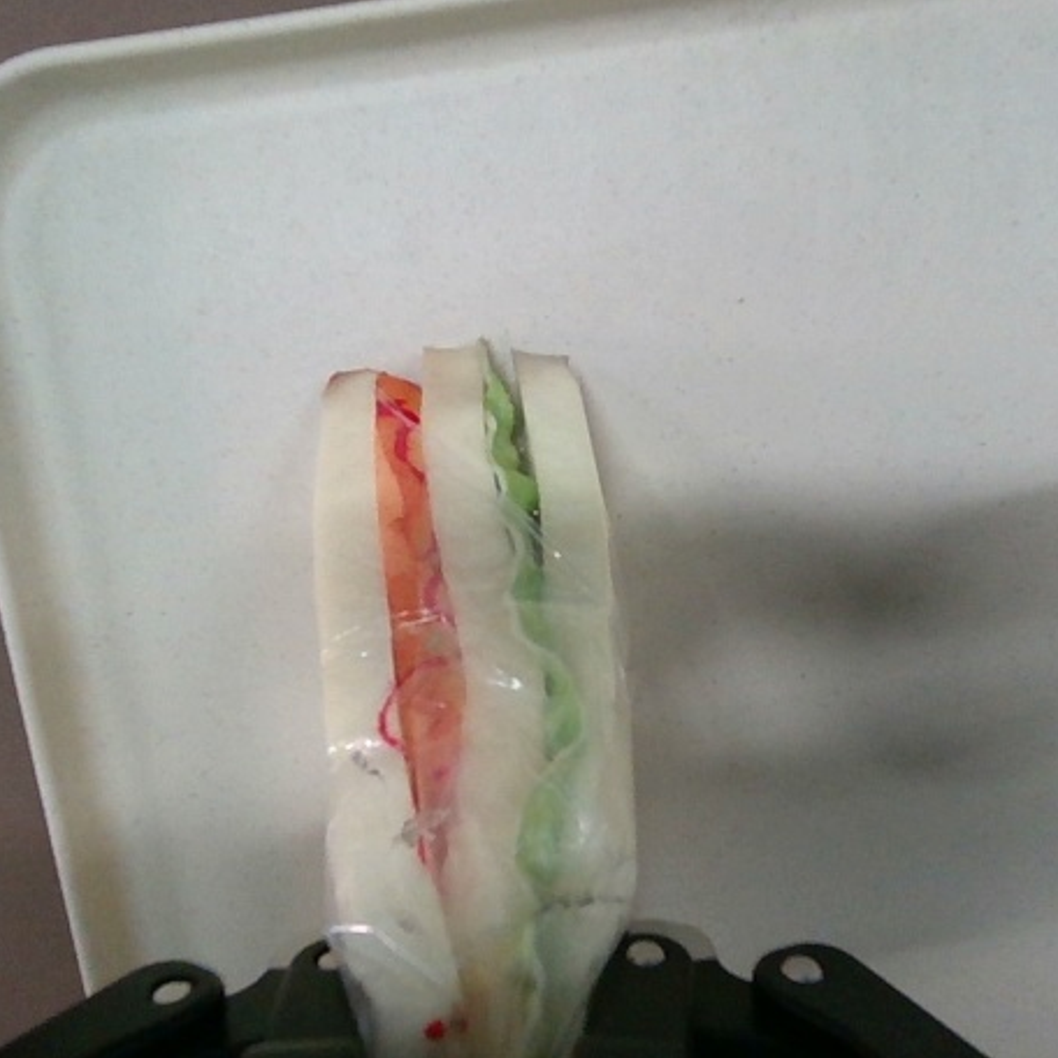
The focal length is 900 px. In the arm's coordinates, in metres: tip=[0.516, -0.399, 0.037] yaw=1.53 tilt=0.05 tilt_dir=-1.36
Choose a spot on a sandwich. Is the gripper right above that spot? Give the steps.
Sandwich: pixel (483, 1017)
Where the gripper would land: (509, 766)
Error right in the image ≈ 0.006 m (measured in the arm's xy plane; from this camera angle, the point appears left of the landing spot)
Error up in the image ≈ 0.010 m (measured in the arm's xy plane; from this camera angle, the point appears below the landing spot)
Image right, in the arm's axes = (cos(yaw), sin(yaw)) = (cos(1.53), sin(1.53)) = (0.041, 0.999)
Image up, in the arm's axes = (-sin(yaw), cos(yaw)) = (-0.999, 0.041)
Move = error right * image right + error up * image up = 0.006 * (0.041, 0.999) + 0.010 * (-0.999, 0.041) = (-0.010, 0.006) m
New position = tip + move = (0.516, -0.399) + (-0.010, 0.006) = (0.506, -0.393) m
Length of the move = sqrt((-0.010)^2 + 0.006^2) = 0.012 m
Lined up (within 0.02 m)? 0.012 < 0.02, so yes
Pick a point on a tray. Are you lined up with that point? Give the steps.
Tray: pixel (854, 261)
Where the gripper would land: (509, 766)
Error right in the image ≈ 0.070 m
Error up in the image ≈ 0.104 m
Image right, in the arm's axes = (cos(yaw), sin(yaw)) = (cos(1.53), sin(1.53)) = (0.041, 0.999)
Image up, in the arm's axes = (-sin(yaw), cos(yaw)) = (-0.999, 0.041)
Move = error right * image right + error up * image up = 0.070 * (0.041, 0.999) + 0.104 * (-0.999, 0.041) = (-0.101, 0.074) m
New position = tip + move = (0.516, -0.399) + (-0.101, 0.074) = (0.415, -0.325) m
Length of the move = sqrt((-0.101)^2 + 0.074^2) = 0.125 m
Lined up (within 0.02 m)? 0.125 >= 0.02, so no
